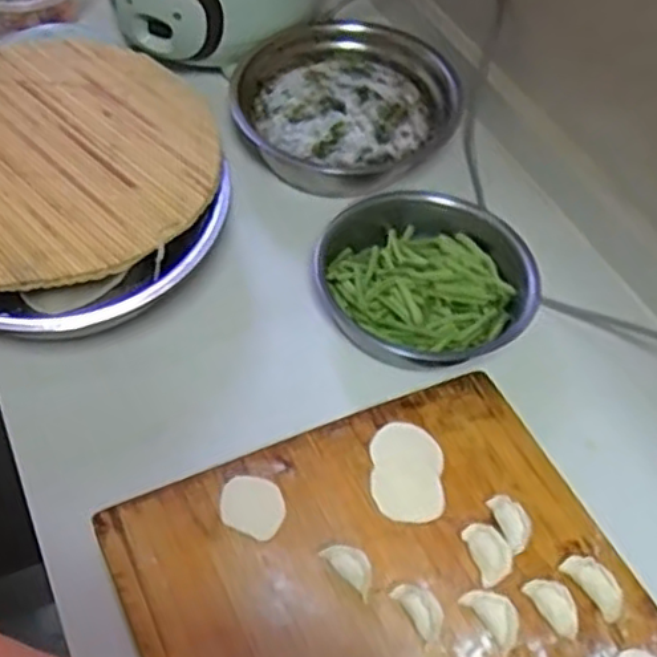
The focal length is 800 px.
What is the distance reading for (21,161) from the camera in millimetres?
701

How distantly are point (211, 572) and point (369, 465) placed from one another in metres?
0.155

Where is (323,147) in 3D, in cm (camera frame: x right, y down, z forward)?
(-1.3, -18.0, 82.1)

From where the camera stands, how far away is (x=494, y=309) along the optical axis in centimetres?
75.4

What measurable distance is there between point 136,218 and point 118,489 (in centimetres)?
23.7

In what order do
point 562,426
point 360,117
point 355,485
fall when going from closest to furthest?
point 355,485
point 562,426
point 360,117

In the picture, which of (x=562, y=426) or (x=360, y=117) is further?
(x=360, y=117)

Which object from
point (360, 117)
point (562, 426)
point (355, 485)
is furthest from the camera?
point (360, 117)

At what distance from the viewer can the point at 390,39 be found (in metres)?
0.913

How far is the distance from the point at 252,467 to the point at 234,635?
132 mm

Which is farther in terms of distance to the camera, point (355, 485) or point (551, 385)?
point (551, 385)

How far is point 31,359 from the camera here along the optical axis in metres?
0.708

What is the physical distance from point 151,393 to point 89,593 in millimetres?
181

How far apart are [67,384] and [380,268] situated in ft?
1.003

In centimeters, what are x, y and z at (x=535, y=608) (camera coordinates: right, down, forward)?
(13.9, 20.1, 61.8)

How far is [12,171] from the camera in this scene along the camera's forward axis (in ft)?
2.278

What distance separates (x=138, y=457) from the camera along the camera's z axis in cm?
67.9

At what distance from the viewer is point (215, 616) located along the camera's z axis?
58.3 centimetres

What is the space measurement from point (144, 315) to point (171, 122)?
18.9 cm

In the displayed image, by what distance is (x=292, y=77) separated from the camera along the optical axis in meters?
0.893

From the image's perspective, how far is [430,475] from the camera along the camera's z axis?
666 mm

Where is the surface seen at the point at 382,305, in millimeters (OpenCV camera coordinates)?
(40, -19, 735)

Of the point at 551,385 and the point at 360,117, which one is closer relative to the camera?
the point at 551,385
